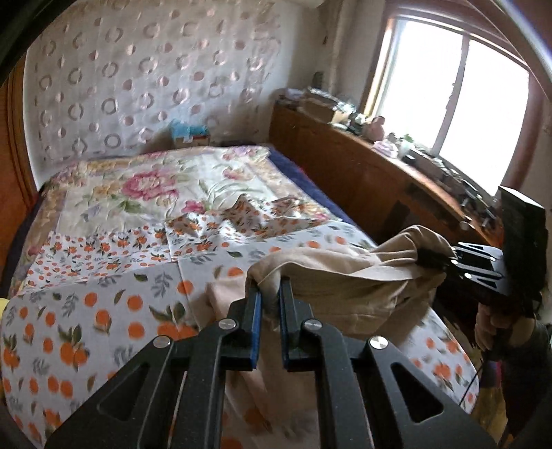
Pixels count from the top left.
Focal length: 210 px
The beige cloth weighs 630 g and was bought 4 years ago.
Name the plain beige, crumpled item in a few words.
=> A piece of beige cloth
How far do you reckon the wooden cabinet at column 362, row 172 is from the point at column 190, row 328 (mm)?
=> 1463
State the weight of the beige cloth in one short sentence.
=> The beige cloth weighs 630 g.
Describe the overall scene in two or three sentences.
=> This is a bedroom with a large bed covered in patterned fabrics, next to a bright window and a long wooden unit cluttered with small items. Dark gripper fingers reach in from the bottom, over a beige cloth lying on the bed. At the right, a hand holds another dark gripper device that is gripping part of the cloth.
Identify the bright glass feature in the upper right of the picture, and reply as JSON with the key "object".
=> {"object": "window"}
Out of the wooden cabinet at column 362, row 172 and the point at column 233, row 412, which is closer in?
=> point at column 233, row 412
